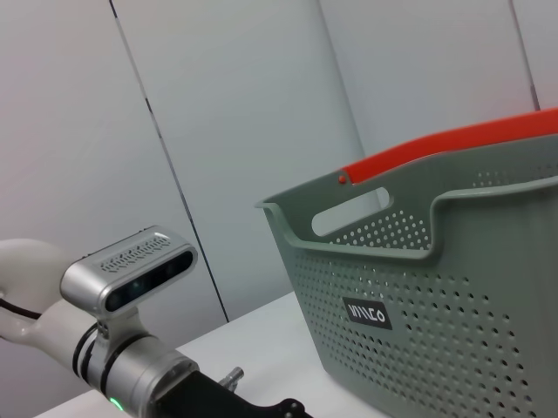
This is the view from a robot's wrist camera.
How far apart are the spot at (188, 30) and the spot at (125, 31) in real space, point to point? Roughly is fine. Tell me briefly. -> Going straight from the spot at (188, 30) to the spot at (125, 31) covers 4 in.
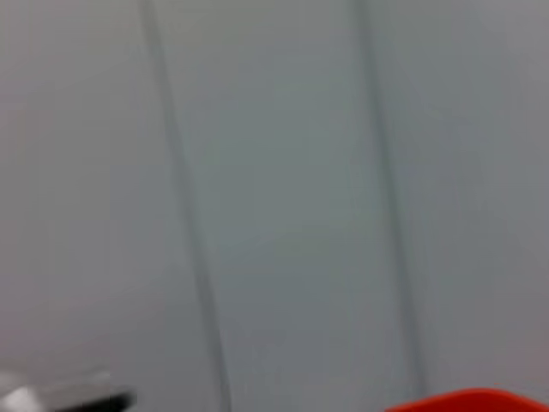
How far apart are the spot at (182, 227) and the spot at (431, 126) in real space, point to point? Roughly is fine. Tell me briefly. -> Going straight from the spot at (182, 227) to the spot at (431, 126) covers 13 in.
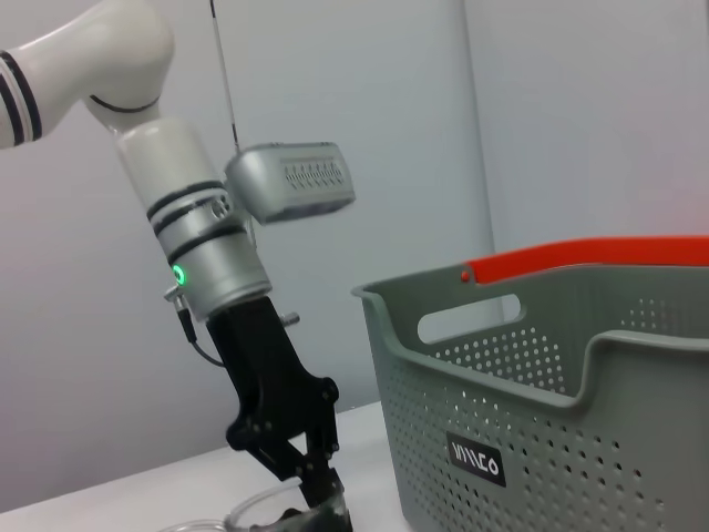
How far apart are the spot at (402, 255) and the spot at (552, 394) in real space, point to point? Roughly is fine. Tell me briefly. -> Going straight from the spot at (402, 255) to the spot at (552, 394) covers 24 in.
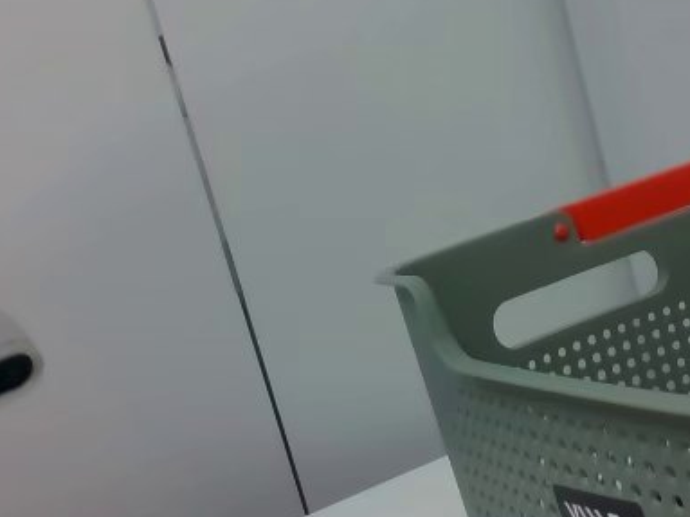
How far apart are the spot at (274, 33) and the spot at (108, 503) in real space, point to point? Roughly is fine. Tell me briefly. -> Going straight from the spot at (274, 33) to the spot at (108, 503) covers 15 in.
